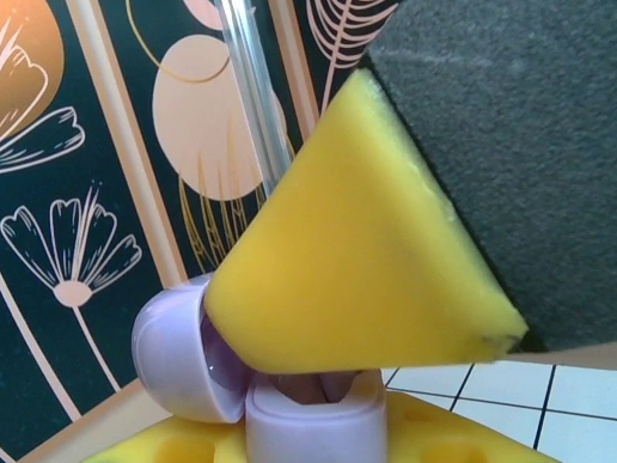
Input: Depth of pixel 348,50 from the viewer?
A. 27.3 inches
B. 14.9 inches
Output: A
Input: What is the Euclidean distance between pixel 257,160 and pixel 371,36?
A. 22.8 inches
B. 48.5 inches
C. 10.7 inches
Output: C
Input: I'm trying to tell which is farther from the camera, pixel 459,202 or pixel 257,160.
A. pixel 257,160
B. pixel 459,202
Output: A
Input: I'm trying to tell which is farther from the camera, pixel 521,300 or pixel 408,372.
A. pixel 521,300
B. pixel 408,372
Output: B
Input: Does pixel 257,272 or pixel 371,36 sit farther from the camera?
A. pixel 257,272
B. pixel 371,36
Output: B
